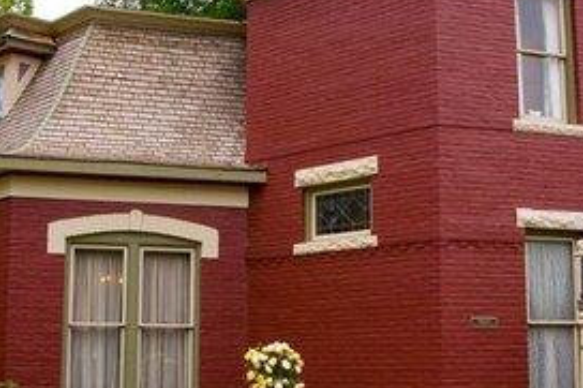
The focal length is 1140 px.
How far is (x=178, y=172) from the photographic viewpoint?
16.0 meters

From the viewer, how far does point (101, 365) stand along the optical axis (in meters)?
15.7

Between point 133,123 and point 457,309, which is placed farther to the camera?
point 133,123

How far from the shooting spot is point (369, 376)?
14.8 metres

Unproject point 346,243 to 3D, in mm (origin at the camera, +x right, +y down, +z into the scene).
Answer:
(738, 665, 15362)

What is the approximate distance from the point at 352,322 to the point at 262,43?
4626mm

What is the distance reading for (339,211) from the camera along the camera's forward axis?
51.9 ft

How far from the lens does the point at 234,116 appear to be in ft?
57.9

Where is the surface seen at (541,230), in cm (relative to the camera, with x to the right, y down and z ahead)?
(326, 48, 1485)

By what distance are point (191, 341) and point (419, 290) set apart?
366 cm

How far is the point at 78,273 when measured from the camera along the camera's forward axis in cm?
1580

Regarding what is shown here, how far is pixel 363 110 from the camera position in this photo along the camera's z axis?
609 inches

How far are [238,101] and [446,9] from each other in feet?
14.2

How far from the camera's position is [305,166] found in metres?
16.1

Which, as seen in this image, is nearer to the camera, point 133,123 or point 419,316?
point 419,316

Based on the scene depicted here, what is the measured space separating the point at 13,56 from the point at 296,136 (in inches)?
205

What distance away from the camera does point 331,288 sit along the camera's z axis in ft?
50.9

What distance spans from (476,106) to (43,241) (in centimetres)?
608

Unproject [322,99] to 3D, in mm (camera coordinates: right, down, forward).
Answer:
(439, -1332, 16082)

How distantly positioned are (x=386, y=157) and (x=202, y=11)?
13.2m
